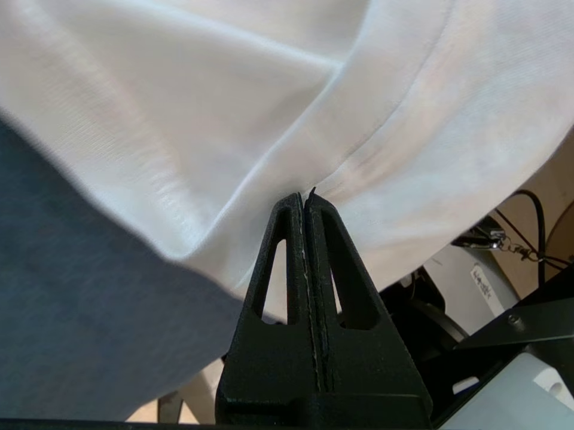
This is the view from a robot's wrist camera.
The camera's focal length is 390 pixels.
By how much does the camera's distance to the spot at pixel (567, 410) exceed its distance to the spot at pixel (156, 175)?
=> About 10.8 cm
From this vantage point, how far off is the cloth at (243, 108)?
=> About 13.8 cm
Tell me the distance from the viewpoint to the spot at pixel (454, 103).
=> About 14.2 cm
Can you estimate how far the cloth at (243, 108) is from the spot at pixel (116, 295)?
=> About 8.1 cm
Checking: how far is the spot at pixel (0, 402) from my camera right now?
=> About 13.3 cm
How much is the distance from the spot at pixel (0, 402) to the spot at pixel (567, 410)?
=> About 30.6 cm
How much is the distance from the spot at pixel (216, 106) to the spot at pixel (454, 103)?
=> About 8.5 cm
